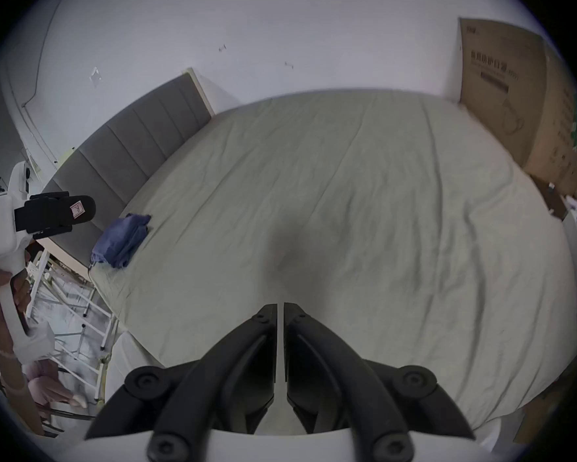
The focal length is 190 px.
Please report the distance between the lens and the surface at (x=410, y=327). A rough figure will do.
183 millimeters from the camera.

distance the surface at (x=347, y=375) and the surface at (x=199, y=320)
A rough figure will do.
Around 275 millimeters, point to point.

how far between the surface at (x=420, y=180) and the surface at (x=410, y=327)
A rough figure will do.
Around 274 millimeters.

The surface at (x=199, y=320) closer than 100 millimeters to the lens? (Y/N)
N

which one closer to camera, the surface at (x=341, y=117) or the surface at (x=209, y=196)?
The surface at (x=209, y=196), I think.

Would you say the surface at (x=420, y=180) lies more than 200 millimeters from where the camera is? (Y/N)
Y

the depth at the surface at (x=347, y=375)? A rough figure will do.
Roughly 49 millimeters.

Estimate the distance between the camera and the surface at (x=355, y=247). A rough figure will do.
I'd say 266 millimeters.

